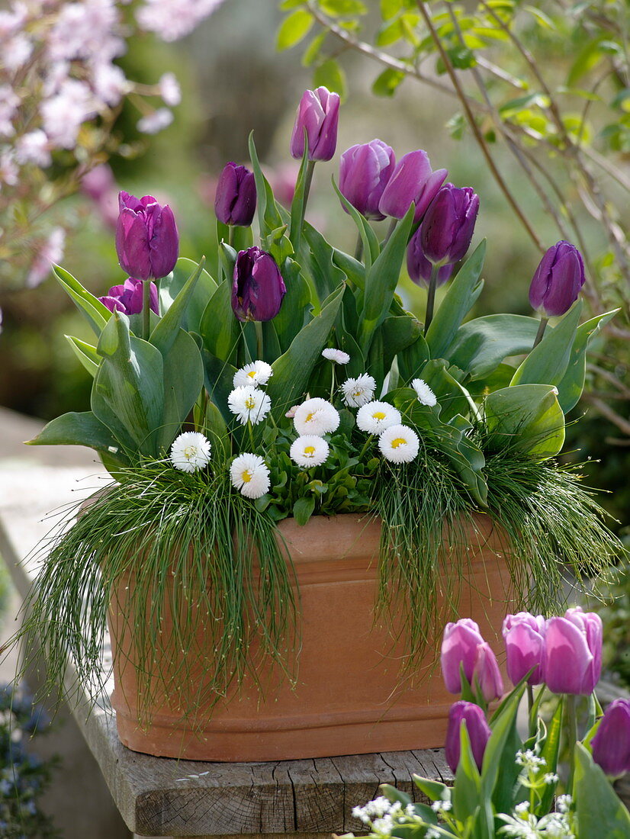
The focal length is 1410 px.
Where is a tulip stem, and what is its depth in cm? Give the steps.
Pixel: (431, 297)
Edges: (425, 334), (435, 265)
Size in pixels = sqrt((435 - 425)^2 + (334 - 265)^2) = 70 px
Actual size: about 7.0 cm
Depth = focal length * actual size / size in pixels = 1410 * 7.0 / 70 = 141.0 cm
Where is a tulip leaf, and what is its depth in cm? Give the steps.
Pixel: (384, 281)
Edges: (361, 350), (412, 204)
Size in pixels = sqrt((412 - 361)^2 + (350 - 204)^2) = 155 px
Actual size: about 15.0 cm
Depth = focal length * actual size / size in pixels = 1410 * 15.0 / 155 = 136.5 cm
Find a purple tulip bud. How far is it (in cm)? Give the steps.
Pixel: (146, 237)
Edges: (127, 192), (155, 278)
Size in pixels = sqrt((155 - 127)^2 + (278 - 192)^2) = 90 px
Actual size: about 8.5 cm
Depth = focal length * actual size / size in pixels = 1410 * 8.5 / 90 = 133.2 cm
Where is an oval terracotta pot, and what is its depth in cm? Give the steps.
Pixel: (328, 662)
Edges: (123, 743), (509, 581)
Size in pixels = sqrt((509 - 123)^2 + (743 - 581)^2) = 419 px
Actual size: about 39.4 cm
Depth = focal length * actual size / size in pixels = 1410 * 39.4 / 419 = 132.6 cm
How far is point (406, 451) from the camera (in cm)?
129.3
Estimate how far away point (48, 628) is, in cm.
133.4
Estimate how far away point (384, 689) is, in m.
1.338
